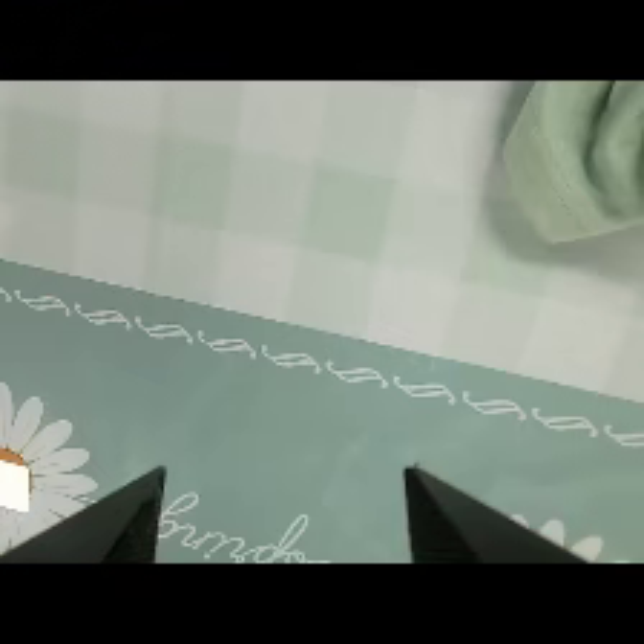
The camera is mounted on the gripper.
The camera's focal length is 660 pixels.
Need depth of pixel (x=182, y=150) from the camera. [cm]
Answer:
Depth: 32.6 cm.
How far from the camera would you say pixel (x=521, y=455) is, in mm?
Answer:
I'd say 341 mm.
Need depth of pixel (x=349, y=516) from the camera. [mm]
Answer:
371 mm, roughly.
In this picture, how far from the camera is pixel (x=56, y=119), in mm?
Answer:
Close to 334 mm.
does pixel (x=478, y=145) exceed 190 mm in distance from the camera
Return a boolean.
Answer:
true
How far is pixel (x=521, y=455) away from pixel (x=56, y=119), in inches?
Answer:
That's roughly 11.6 in.
